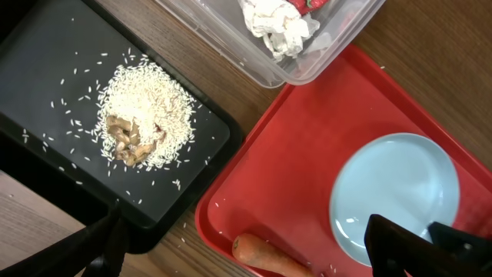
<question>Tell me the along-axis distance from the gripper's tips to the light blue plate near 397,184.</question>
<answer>0.210 m ahead.</answer>
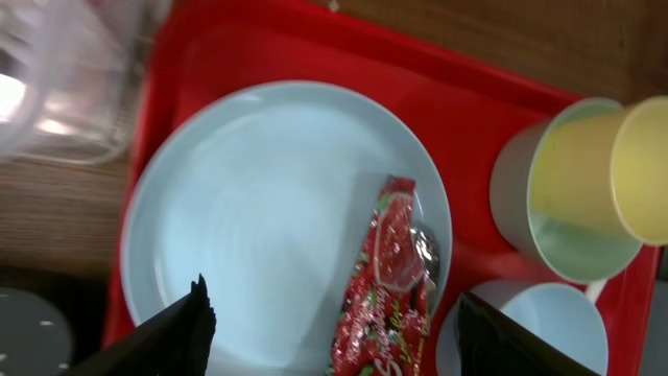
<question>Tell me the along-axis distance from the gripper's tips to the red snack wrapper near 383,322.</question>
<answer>0.079 m ahead.</answer>
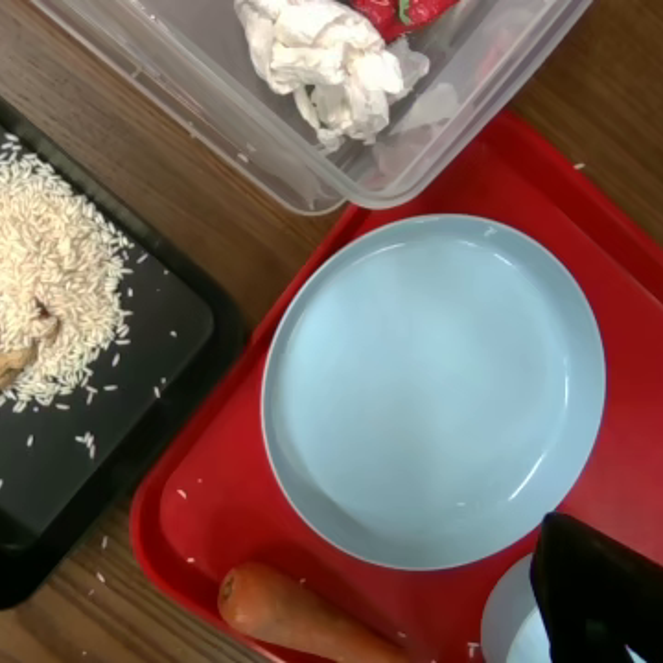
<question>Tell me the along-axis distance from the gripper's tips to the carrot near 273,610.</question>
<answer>0.133 m ahead.</answer>
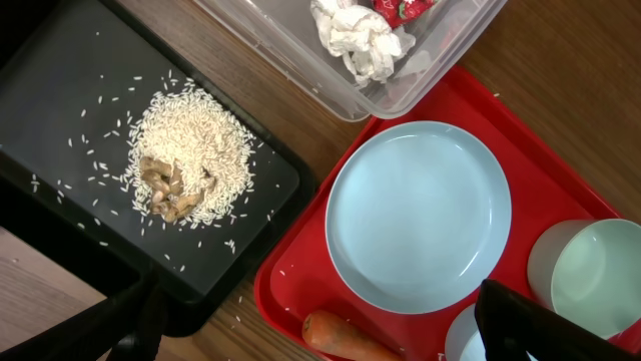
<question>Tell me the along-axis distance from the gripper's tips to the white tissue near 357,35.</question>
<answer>0.217 m ahead.</answer>
